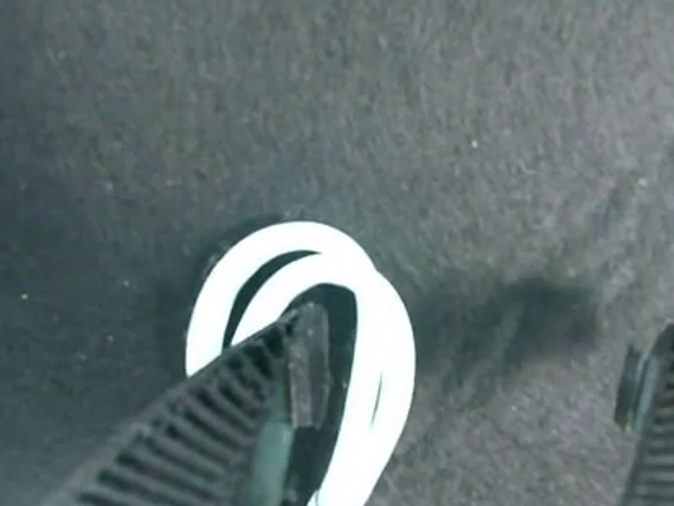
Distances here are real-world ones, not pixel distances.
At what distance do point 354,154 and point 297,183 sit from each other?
0.013 metres

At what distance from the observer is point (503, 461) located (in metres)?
0.155

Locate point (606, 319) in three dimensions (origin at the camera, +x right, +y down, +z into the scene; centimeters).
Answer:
(5.1, 1.2, 14.0)

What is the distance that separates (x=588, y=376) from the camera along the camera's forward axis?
5.71 inches

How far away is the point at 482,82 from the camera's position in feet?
0.425

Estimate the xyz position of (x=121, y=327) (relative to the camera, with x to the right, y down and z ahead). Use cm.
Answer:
(-4.6, 1.6, 15.9)

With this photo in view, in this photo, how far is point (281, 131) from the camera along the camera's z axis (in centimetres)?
13.9

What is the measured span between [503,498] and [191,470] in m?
0.086

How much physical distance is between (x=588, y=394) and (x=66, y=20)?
12.3cm

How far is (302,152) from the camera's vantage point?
0.140 meters

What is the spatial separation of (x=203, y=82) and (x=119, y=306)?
0.170 ft

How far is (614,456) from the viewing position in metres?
0.150

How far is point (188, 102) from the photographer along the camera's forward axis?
5.50 inches

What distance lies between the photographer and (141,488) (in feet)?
0.303

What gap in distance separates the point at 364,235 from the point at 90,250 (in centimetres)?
5.7

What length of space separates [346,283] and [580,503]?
68mm

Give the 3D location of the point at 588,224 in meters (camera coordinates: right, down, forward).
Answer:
(0.046, -0.005, 0.135)

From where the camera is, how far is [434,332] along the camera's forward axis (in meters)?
0.148
